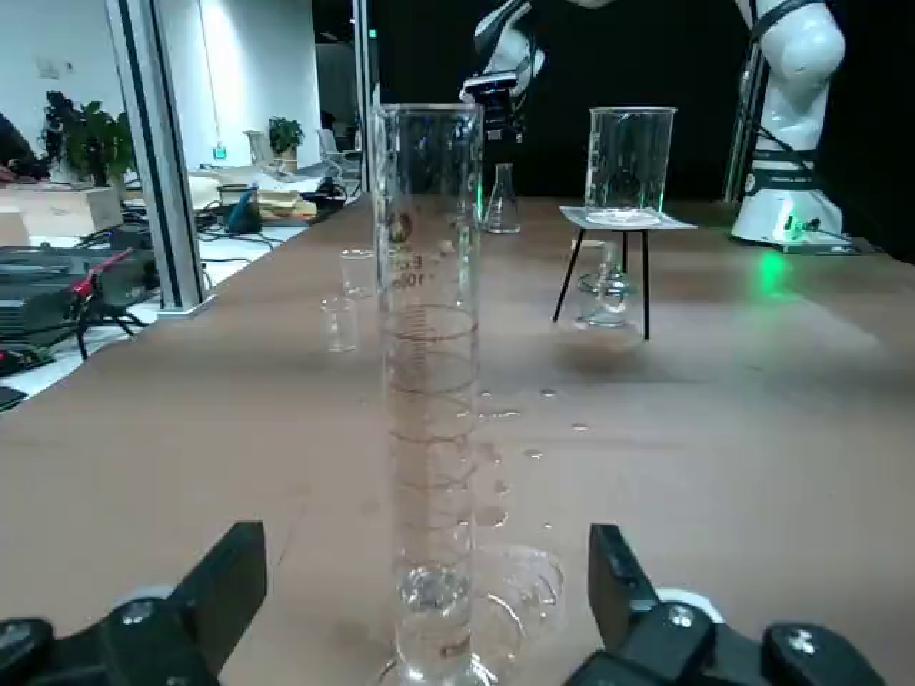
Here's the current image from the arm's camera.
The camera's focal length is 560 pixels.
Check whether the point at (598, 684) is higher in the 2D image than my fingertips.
No.
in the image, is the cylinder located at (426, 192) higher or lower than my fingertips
In the image, the cylinder located at (426, 192) appears higher than the fingertips.
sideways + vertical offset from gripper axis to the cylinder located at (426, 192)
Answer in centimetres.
Correction is 0.1 cm to the left and 9.3 cm up.
